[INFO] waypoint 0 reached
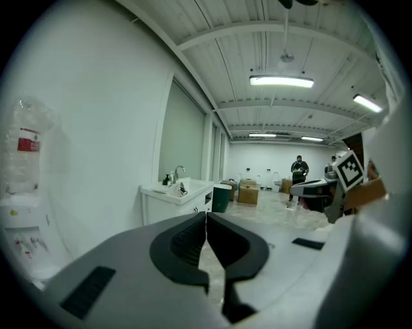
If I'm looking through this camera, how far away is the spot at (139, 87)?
0.75 metres

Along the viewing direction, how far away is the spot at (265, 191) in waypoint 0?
4.57 metres

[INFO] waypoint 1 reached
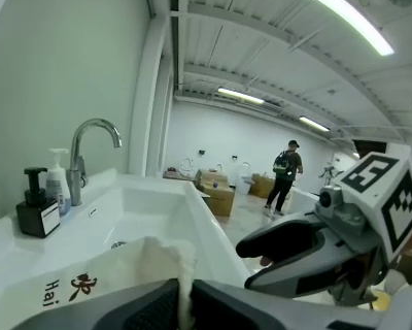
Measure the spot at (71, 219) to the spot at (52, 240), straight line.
0.09 metres

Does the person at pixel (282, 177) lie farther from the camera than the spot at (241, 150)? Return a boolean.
False

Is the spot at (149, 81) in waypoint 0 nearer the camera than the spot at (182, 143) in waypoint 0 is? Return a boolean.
True

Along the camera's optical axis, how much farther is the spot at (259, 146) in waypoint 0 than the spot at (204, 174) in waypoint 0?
2.28 metres

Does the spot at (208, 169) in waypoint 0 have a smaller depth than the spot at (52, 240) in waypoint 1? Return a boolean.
False

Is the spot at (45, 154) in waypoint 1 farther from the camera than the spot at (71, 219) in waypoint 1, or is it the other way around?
The spot at (45, 154) in waypoint 1

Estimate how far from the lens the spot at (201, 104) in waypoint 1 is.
4.99 metres

